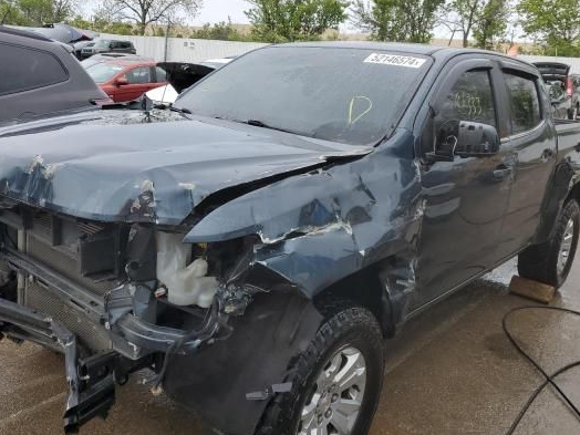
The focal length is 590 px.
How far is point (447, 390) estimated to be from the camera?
358cm

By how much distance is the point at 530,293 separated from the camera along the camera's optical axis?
205 inches

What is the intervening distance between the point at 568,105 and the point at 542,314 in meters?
12.4

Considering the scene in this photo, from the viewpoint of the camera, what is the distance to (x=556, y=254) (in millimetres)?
5051

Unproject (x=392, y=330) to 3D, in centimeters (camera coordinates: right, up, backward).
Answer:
(49, -54, -282)

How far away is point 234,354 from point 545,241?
362cm

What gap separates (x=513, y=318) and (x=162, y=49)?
32673 millimetres

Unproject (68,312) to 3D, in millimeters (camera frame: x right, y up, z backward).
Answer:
(-942, -404, -2480)

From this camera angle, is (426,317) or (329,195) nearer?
(329,195)

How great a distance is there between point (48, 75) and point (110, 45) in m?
20.9

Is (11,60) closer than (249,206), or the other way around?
(249,206)

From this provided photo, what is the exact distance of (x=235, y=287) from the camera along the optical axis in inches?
77.2

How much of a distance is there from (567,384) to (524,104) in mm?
1898

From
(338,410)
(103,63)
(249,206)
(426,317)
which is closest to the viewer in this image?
(249,206)

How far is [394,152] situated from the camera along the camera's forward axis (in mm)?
2753

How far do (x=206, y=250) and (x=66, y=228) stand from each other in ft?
2.00

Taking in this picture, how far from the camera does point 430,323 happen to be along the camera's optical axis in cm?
453

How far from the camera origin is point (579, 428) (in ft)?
10.9

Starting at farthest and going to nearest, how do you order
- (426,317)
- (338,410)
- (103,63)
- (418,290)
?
(103,63) → (426,317) → (418,290) → (338,410)

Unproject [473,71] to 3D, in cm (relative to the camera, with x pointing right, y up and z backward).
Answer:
(109, 87, -354)

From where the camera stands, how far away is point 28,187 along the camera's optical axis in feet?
6.97

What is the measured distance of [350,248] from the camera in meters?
2.26
